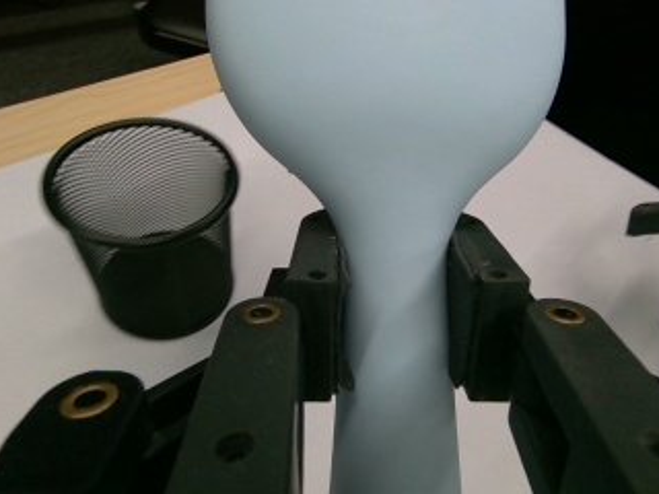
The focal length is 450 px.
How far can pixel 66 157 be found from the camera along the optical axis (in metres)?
0.231

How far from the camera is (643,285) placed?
360 mm

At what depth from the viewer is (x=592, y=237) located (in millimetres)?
390

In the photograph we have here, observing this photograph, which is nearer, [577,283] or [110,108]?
[577,283]

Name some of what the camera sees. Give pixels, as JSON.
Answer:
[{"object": "black mesh cup", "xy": [145, 219]}]

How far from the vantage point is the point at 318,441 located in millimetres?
252

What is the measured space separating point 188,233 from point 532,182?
346mm

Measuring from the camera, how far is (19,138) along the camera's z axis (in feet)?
1.288

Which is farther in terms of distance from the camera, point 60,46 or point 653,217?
point 60,46

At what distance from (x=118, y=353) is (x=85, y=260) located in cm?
6.9

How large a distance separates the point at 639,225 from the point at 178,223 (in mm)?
309

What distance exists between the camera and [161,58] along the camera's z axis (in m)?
1.555

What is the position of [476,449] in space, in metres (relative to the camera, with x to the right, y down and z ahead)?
(0.089, 0.122, 0.261)

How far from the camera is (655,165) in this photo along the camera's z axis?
0.536 meters

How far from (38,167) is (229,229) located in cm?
19.3

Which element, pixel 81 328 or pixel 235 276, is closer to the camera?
pixel 81 328

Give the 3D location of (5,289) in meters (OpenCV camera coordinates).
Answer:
(-0.198, 0.026, 0.286)

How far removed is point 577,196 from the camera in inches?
16.64
